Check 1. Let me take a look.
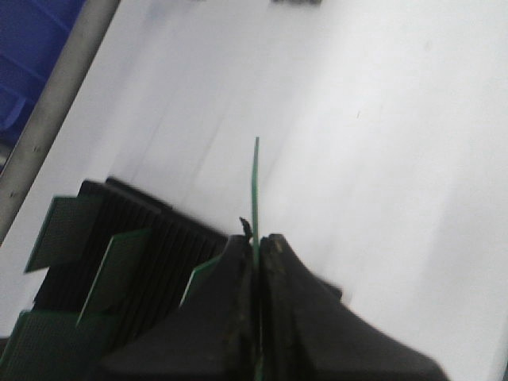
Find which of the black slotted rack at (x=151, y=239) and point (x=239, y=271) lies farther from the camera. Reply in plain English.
Out of the black slotted rack at (x=151, y=239) and point (x=239, y=271), the one further from the camera is the black slotted rack at (x=151, y=239).
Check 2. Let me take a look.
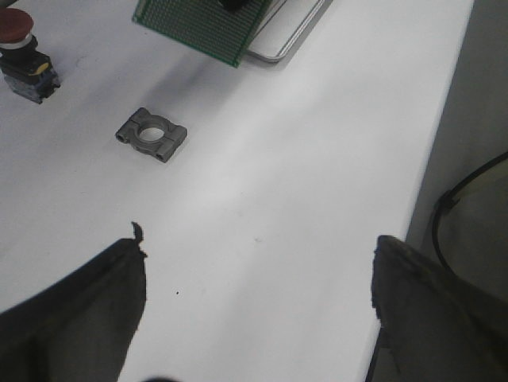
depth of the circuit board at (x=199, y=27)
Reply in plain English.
The estimated depth of the circuit board at (x=199, y=27) from the camera is 11.1 inches.
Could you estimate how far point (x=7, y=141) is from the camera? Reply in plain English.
From the viewpoint of this photo, point (x=7, y=141) is 13.5 inches away.
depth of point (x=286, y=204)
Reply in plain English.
Measured from the camera, point (x=286, y=204) is 13.4 inches away.
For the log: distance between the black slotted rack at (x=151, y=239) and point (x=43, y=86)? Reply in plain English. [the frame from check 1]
The estimated distance from point (x=43, y=86) to the black slotted rack at (x=151, y=239) is 10.0 inches.
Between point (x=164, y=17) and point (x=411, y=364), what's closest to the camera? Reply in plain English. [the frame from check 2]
Of point (x=164, y=17) and point (x=411, y=364), the shallower in depth is point (x=411, y=364).
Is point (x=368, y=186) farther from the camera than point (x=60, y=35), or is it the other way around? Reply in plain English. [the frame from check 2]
In terms of distance to the camera, between point (x=368, y=186) and point (x=60, y=35) the larger belongs to point (x=60, y=35).
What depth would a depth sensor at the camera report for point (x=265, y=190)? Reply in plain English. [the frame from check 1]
The distance from the camera to point (x=265, y=190) comes out to 13.5 inches.
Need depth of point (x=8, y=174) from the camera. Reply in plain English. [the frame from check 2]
Point (x=8, y=174) lies at roughly 12.9 inches from the camera.
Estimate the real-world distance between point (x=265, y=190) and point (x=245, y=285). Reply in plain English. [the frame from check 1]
The 3D distance between point (x=265, y=190) and point (x=245, y=285) comes to 9.8 inches.
